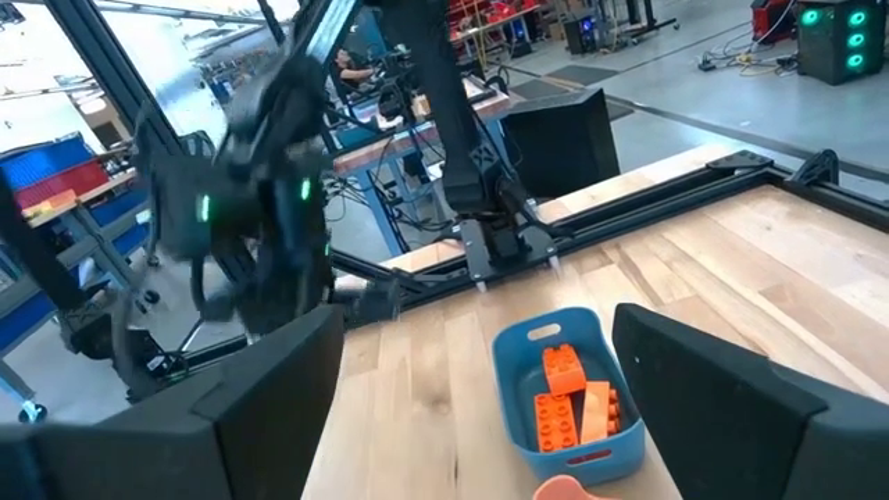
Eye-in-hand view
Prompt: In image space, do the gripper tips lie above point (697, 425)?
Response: yes

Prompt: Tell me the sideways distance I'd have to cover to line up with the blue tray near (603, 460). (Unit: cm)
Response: right 10.3 centimetres

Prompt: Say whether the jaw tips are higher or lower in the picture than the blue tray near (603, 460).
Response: higher

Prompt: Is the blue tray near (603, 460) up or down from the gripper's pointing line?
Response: down

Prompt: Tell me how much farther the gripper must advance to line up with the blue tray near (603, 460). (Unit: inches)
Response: roughly 5.7 inches

